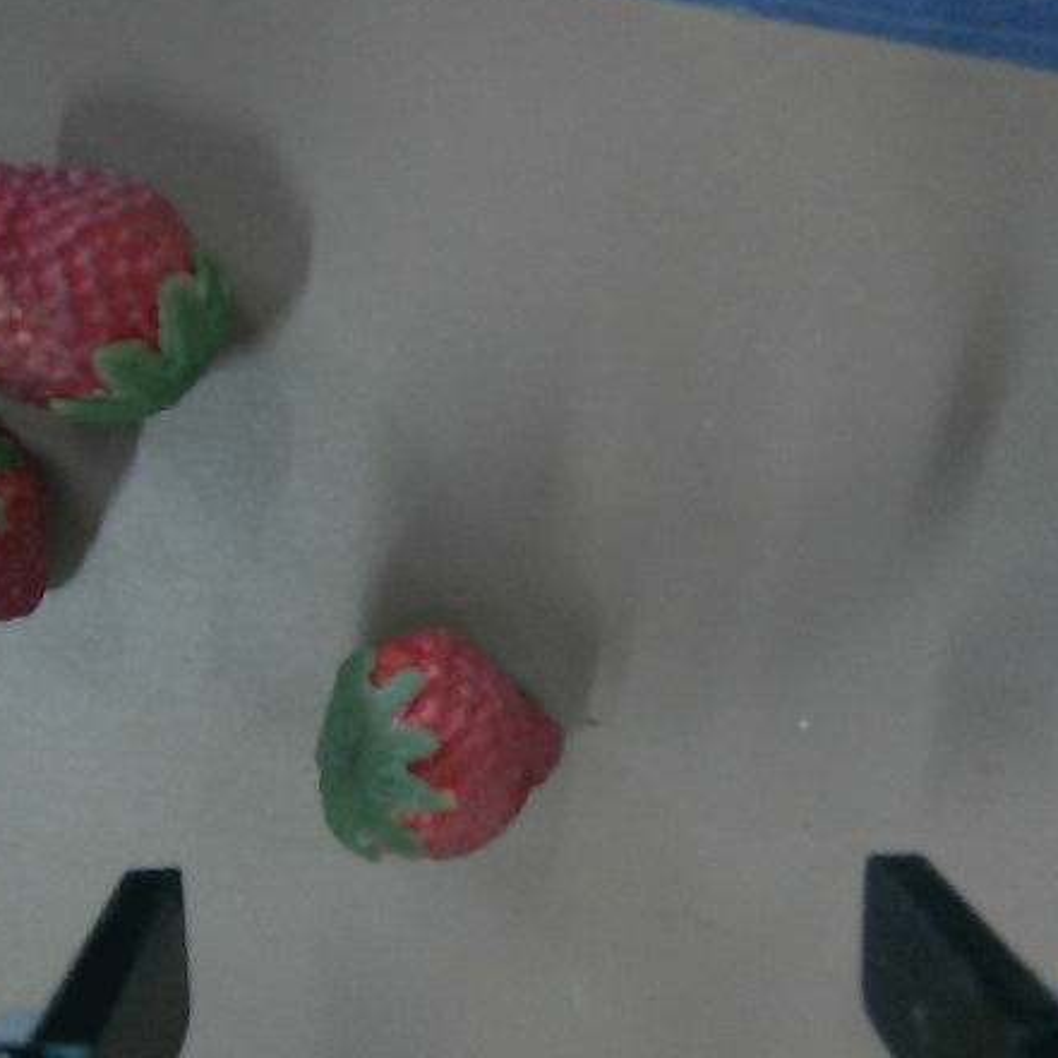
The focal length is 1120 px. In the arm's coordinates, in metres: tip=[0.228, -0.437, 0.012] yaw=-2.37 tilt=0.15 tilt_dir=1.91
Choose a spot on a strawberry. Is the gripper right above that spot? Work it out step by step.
Strawberry: pixel (437, 747)
Where the gripper would land: (517, 815)
Offset right in the picture ≈ -0.010 m
Offset up in the picture ≈ 0.027 m
Picture right, in the arm's axes = (cos(yaw), sin(yaw)) = (cos(-2.37), sin(-2.37)) = (-0.717, -0.697)
Picture up, in the arm's axes = (-sin(yaw), cos(yaw)) = (0.697, -0.717)
Move = offset right × picture right + offset up × picture up = -0.010 × (-0.717, -0.697) + 0.027 × (0.697, -0.717) = (0.026, -0.012) m
New position = tip + move = (0.228, -0.437) + (0.026, -0.012) = (0.254, -0.449) m
Distance to move = √(0.026² + (-0.012)²) = 0.029 m
Lined up (within 0.02 m)? 0.029 ≥ 0.02, so no
